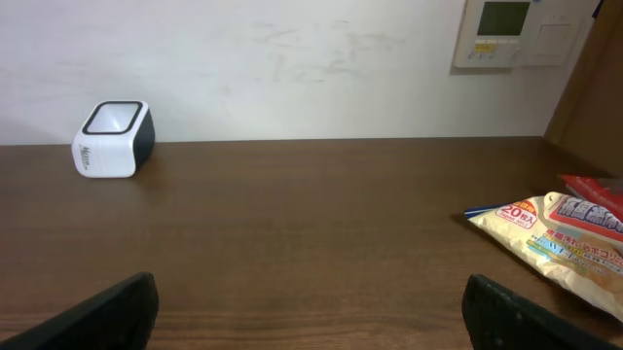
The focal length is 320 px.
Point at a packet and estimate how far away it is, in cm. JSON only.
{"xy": [550, 238], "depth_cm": 33.1}
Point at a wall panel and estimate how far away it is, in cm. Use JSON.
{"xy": [516, 32], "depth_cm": 56.3}
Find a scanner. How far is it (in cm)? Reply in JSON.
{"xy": [113, 138], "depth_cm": 46.8}
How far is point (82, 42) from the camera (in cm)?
51.9
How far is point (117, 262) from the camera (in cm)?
33.5
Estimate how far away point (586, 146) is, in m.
0.595
